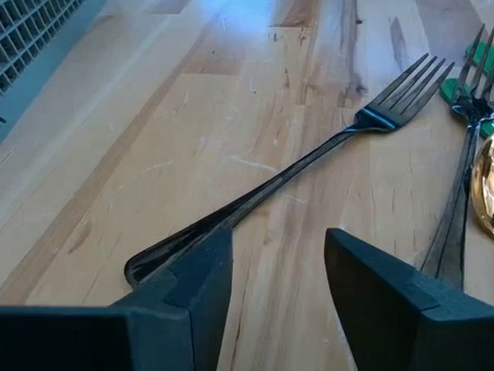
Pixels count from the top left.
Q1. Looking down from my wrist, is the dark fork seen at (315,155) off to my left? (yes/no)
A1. no

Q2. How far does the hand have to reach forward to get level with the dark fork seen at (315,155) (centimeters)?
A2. 7.2 centimeters

